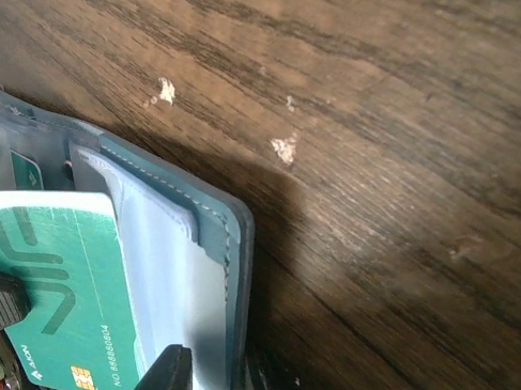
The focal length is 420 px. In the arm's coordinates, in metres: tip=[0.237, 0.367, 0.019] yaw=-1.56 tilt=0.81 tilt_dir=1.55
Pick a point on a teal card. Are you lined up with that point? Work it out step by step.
Teal card: pixel (54, 239)
Spot straight below the gripper: (222, 367)
Error right in the image: about -0.056 m
Error up in the image: about 0.018 m
Image right, in the arm's axes = (cos(yaw), sin(yaw)) = (cos(-1.56), sin(-1.56)) = (0.011, -1.000)
Image up, in the arm's axes = (-sin(yaw), cos(yaw)) = (1.000, 0.011)
Move = error right * image right + error up * image up = -0.056 * (0.011, -1.000) + 0.018 * (1.000, 0.011) = (0.017, 0.056) m
Target = tip + move = (0.237, 0.367) + (0.017, 0.056) = (0.254, 0.423) m
Length of the move = sqrt(0.017^2 + 0.056^2) = 0.059 m
Lined up (within 0.02 m)? 0.059 >= 0.02, so no
